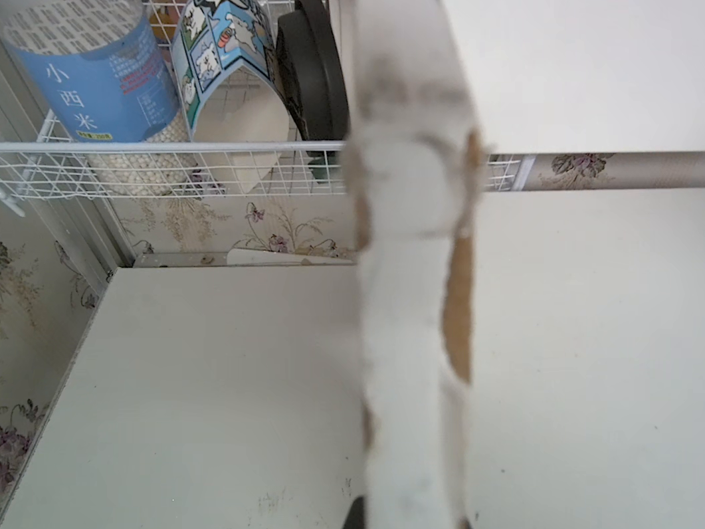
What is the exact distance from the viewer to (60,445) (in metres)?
0.406

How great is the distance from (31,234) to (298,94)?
1.187 feet

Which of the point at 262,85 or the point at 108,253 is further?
the point at 108,253

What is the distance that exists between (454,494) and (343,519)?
1.076ft

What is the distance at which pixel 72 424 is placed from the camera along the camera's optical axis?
0.417 m

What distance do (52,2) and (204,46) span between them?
2.28 inches

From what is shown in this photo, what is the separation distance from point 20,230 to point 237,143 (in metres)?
0.340

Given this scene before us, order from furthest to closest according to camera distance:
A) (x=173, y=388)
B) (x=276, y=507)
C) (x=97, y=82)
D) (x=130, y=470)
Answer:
1. (x=173, y=388)
2. (x=130, y=470)
3. (x=276, y=507)
4. (x=97, y=82)

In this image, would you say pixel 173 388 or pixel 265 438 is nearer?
pixel 265 438

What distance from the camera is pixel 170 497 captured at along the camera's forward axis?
0.372m

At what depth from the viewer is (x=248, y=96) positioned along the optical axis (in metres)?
0.224

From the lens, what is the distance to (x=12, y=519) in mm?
374

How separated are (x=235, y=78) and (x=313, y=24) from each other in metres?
0.046

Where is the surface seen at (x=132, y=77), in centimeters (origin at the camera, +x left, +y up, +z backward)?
(10.4, 8.5, -23.1)

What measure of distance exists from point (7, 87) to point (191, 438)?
315mm

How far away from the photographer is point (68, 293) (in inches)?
20.41

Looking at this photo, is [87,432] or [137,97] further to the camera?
[87,432]

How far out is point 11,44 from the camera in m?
0.214

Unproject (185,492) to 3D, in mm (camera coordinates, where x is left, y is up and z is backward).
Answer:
(129, -168, -373)

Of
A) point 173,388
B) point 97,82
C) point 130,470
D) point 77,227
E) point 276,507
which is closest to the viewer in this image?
point 97,82

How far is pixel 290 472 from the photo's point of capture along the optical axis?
0.375m

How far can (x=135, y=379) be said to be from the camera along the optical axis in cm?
44.1

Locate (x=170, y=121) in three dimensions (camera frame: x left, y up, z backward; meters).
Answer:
(0.098, 0.074, -0.261)
